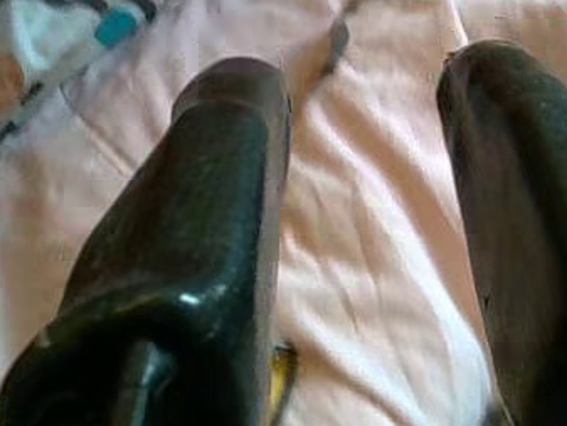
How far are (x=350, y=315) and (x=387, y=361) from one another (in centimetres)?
2.0

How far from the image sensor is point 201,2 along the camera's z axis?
41.8 cm

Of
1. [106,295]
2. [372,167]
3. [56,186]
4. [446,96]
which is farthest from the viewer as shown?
[56,186]

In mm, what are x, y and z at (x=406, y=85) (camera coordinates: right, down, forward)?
(54, -56, 289)

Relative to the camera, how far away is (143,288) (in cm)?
6.9

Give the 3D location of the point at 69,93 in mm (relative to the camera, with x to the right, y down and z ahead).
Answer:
(-121, -68, 390)

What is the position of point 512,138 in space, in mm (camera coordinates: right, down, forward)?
(25, -8, 71)

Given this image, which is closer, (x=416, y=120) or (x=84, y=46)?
(x=416, y=120)

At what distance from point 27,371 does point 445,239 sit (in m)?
0.208

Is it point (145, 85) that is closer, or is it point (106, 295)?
point (106, 295)

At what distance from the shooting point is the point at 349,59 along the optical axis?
305 millimetres

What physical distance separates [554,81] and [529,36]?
24.7cm

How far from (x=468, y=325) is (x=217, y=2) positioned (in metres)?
0.267

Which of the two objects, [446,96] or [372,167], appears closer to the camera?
[446,96]

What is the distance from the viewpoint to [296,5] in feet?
1.339

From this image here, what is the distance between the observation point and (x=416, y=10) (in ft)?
1.026

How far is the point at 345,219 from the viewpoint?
261 mm

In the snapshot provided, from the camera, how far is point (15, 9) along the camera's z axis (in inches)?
14.91

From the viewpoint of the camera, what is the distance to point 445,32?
0.298 meters

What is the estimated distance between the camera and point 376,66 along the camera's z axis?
298 mm

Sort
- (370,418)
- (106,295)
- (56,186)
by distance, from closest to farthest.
1. (106,295)
2. (370,418)
3. (56,186)

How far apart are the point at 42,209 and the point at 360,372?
0.667 feet

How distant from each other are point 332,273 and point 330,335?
2.4cm
